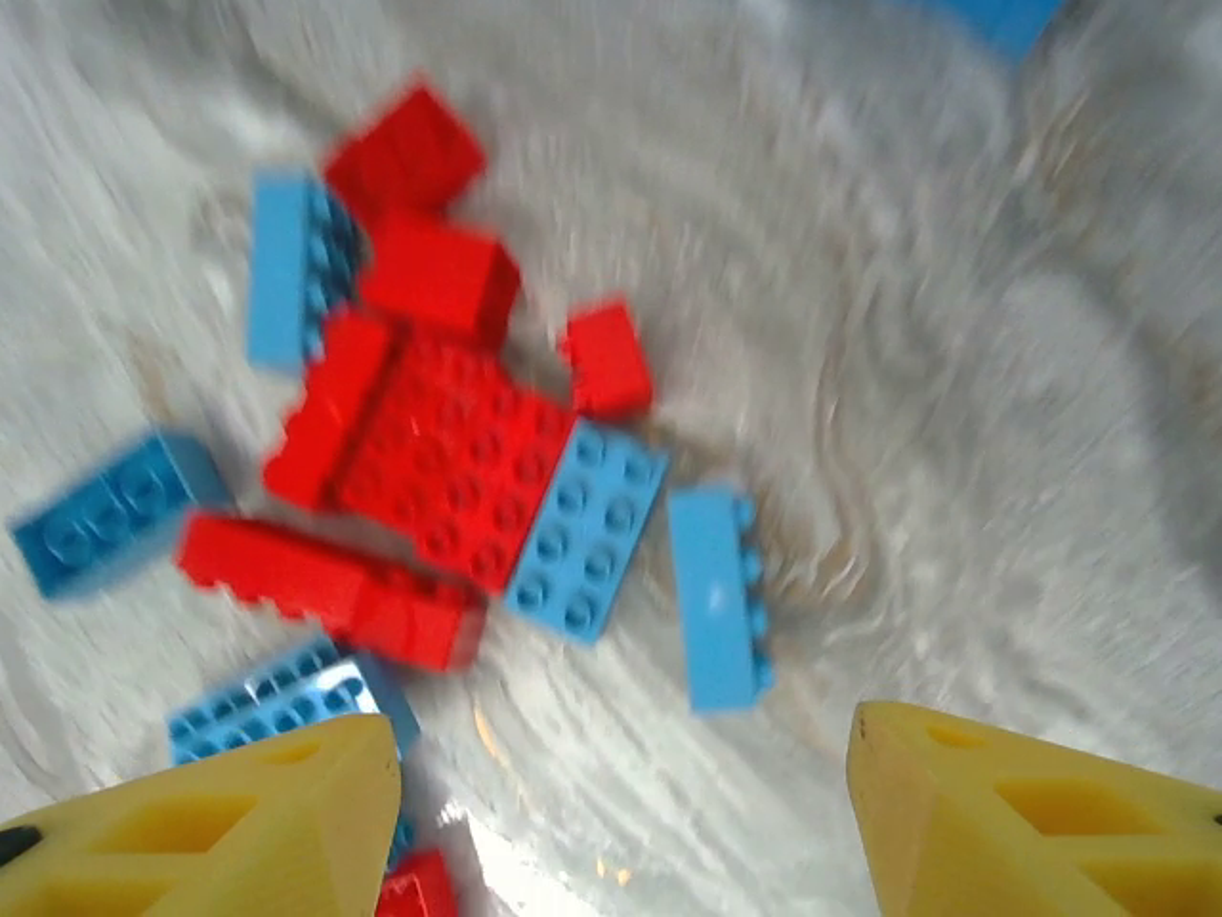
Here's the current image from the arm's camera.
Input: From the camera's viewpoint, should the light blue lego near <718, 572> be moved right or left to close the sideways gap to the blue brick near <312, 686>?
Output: left
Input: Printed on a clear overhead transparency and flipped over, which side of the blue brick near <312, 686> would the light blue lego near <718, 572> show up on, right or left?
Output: left
